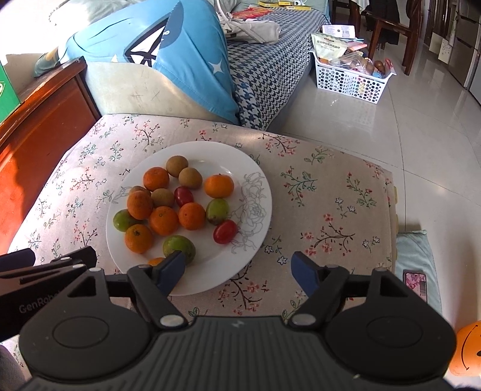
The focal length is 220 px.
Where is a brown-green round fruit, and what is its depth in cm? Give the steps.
Location: (176, 163)
Edges: (168, 173), (183, 156)
Size in the image = √((183 − 168)² + (173 − 156)²) = 23 px
Real size ≈ 2.8 cm
Depth = focal length × real size / size in the image = 220 × 2.8 / 23 = 26.8 cm
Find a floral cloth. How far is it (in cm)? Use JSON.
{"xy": [333, 200], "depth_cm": 25.5}
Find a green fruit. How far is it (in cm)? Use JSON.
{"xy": [176, 242], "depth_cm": 21.1}
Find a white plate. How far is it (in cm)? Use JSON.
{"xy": [216, 262], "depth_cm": 21.7}
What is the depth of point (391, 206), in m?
0.241
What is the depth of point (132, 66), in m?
0.298
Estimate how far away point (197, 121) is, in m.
0.345
